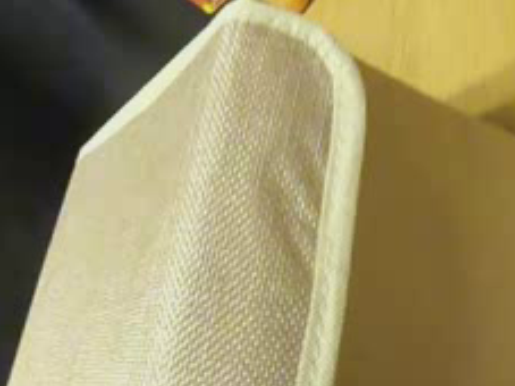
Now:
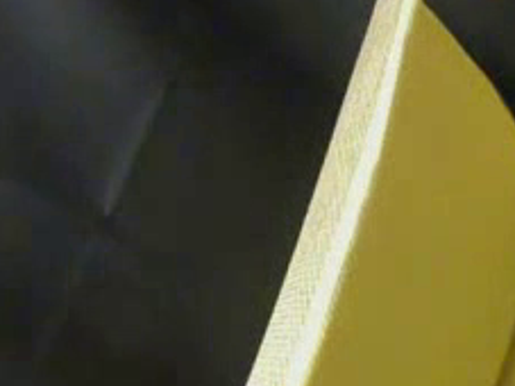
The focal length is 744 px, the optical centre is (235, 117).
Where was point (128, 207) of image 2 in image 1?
out of view
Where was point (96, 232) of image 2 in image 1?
out of view
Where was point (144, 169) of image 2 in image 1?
out of view
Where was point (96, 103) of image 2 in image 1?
out of view
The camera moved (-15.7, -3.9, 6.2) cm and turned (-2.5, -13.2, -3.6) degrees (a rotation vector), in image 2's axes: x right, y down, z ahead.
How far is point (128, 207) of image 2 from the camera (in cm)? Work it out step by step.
Same point in image 1: out of view, so can't triangulate
Depth by eye ≈ 94.1 cm
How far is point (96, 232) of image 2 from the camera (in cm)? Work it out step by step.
Same point in image 1: out of view, so can't triangulate
Depth by eye ≈ 92.1 cm
